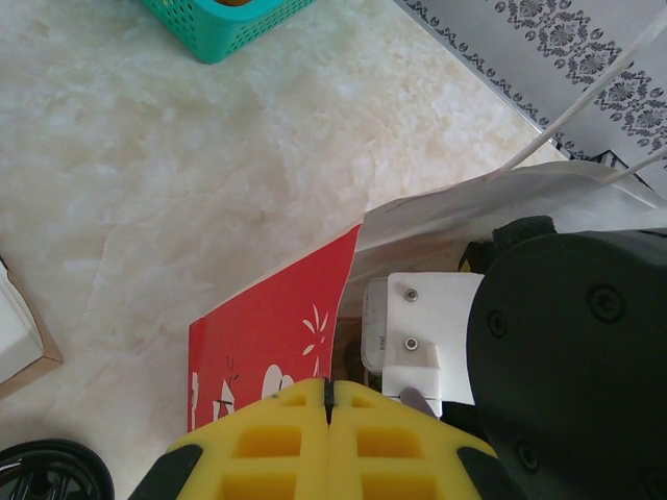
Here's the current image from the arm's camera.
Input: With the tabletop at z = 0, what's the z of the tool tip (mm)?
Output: Around 266 millimetres
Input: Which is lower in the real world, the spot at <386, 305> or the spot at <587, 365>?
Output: The spot at <386, 305>
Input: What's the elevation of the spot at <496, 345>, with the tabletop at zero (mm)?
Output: Around 287 millimetres
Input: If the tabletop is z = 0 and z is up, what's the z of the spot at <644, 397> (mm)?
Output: Around 317 millimetres
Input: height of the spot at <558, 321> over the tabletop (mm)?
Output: Around 305 millimetres
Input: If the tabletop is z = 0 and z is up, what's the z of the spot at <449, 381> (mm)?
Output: Around 224 millimetres
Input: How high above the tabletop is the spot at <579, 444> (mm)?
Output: Around 303 millimetres
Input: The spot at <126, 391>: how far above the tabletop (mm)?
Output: Around 0 millimetres
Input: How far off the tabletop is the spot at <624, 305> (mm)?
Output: Around 318 millimetres
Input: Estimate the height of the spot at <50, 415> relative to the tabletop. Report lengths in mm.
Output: Around 0 millimetres
